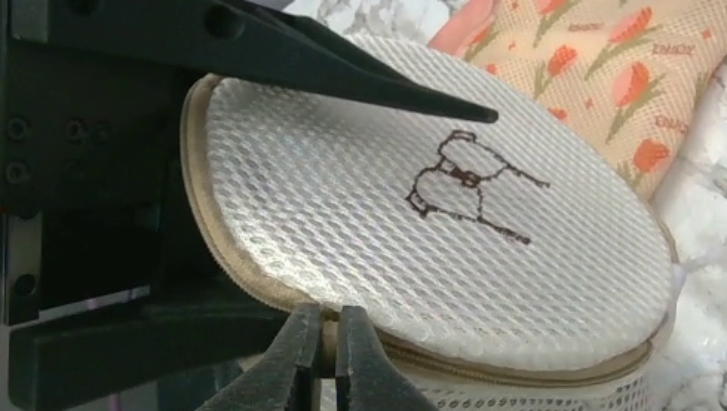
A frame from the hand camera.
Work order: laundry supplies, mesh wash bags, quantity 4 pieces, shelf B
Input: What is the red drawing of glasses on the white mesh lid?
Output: The drawing is dark brown, not red.
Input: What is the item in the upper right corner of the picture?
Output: It is a peach-colored piece of mesh fabric, possibly a bag, printed with orange flowers.
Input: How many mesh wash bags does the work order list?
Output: The work order lists 4 pieces.
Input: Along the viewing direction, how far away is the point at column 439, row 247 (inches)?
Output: Roughly 6.9 inches.
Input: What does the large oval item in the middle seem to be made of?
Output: It seems to be made of woven mesh fabric.
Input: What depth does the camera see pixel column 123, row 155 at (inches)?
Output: I'd estimate 6.4 inches.
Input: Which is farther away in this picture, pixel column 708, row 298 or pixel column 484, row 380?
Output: Pixel column 708, row 298 lies farther out.
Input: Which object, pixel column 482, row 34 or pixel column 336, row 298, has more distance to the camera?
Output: That would be pixel column 482, row 34.
